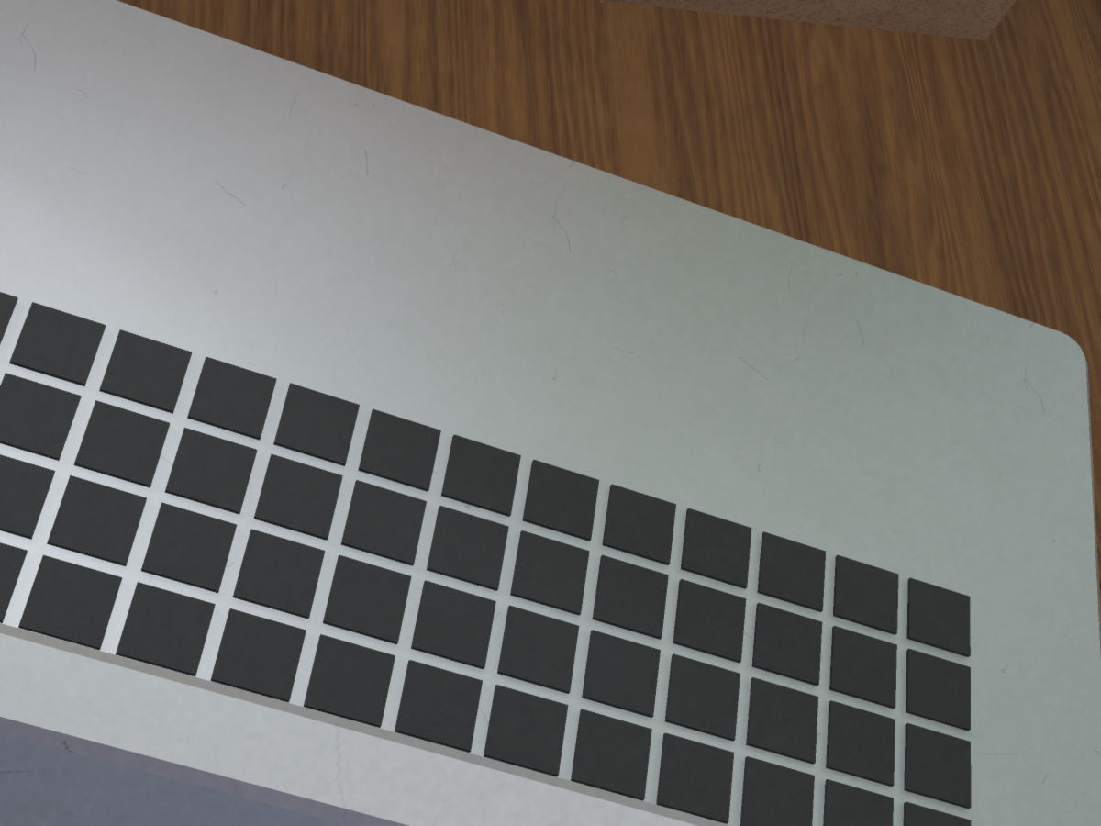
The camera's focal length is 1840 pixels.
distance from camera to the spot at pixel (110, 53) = 435 mm
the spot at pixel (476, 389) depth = 420 mm
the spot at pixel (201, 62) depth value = 443 mm
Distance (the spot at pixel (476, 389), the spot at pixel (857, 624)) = 103 mm
